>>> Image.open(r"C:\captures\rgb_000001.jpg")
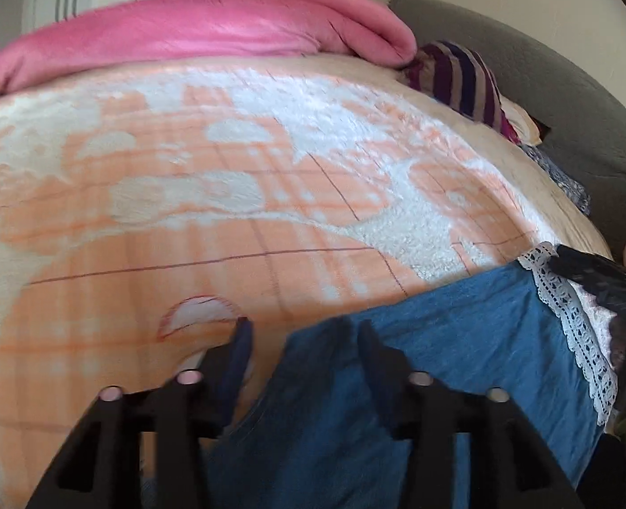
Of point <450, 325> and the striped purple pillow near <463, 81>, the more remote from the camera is the striped purple pillow near <463, 81>.
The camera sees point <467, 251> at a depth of 210 millimeters.
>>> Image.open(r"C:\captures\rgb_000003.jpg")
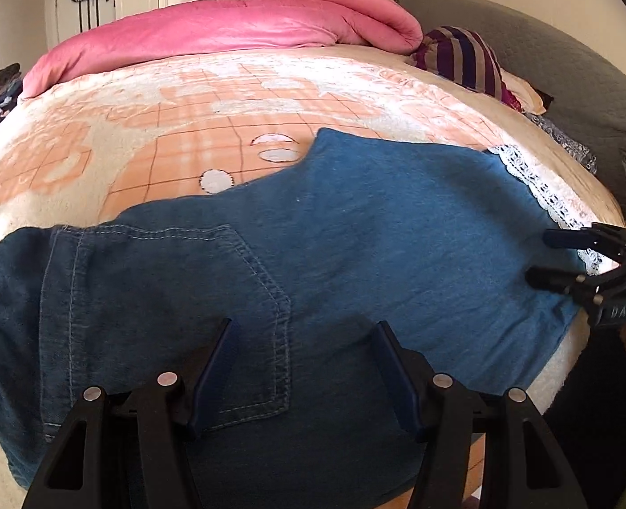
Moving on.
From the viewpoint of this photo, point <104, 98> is 298 millimeters away.
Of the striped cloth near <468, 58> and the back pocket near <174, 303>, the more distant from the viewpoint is the striped cloth.
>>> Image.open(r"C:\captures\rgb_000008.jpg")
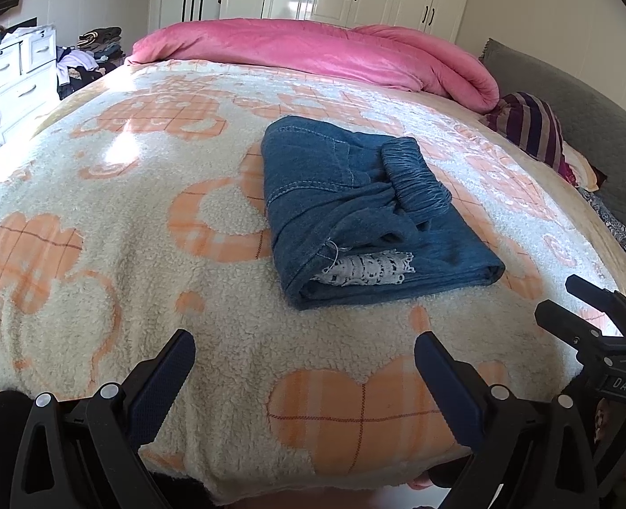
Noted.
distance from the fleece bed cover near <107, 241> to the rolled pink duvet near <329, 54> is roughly 858 millimeters
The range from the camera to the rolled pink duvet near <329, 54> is 702 millimeters.
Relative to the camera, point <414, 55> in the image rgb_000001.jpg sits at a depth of 897 millimeters.
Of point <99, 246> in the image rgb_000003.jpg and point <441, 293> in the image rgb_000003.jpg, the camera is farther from point <441, 293> in the image rgb_000003.jpg.
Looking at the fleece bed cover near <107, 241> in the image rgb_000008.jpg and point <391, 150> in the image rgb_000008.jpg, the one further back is point <391, 150> in the image rgb_000008.jpg.
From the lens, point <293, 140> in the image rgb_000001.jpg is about 245 millimeters away.
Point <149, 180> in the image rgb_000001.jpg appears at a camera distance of 166 millimeters.
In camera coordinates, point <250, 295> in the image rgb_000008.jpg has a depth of 159 millimeters.
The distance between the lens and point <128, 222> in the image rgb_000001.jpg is 140 millimeters.
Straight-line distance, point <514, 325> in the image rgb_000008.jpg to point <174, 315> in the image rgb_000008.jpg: 258 millimeters.
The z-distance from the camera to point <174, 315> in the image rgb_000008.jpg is 139 millimeters.
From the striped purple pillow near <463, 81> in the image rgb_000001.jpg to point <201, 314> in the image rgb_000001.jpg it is 1046 millimeters.
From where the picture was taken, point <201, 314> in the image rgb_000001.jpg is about 121 millimeters away.
